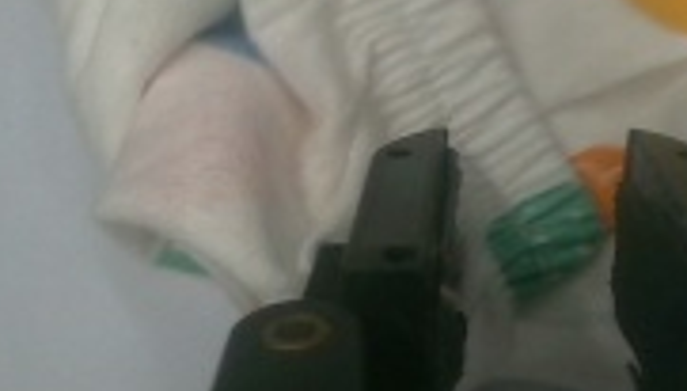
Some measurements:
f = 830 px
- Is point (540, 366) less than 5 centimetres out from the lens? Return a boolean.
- False
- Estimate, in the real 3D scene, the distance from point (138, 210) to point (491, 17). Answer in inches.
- Roughly 2.0 inches.
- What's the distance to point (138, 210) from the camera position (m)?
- Roughly 0.095 metres.
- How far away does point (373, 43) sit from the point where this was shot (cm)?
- Roughly 10.3 centimetres.
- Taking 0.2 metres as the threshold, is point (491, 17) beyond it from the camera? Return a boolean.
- False
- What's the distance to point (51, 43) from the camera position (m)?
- Roughly 0.145 metres.
